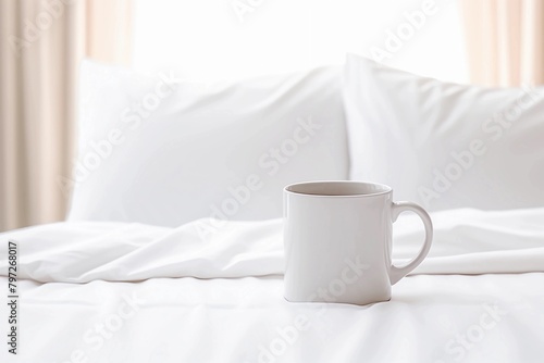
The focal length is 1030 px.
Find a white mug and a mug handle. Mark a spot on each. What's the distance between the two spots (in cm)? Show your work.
White mug: at (344, 241), depth ≈ 77.2 cm
Mug handle: at (427, 242), depth ≈ 80.2 cm
Offset across the image ≈ 6.7 cm
Depth offset = 80.2 − 77.2 = 3.0 cm
Distance = √(offset across the image² + depth offset²) = √(6.7² + 3.0²) = 7.3 cm
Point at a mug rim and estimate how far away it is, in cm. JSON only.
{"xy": [340, 183], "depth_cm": 82.8}
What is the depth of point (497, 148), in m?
1.158
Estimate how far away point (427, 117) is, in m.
1.199
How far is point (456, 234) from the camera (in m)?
0.934
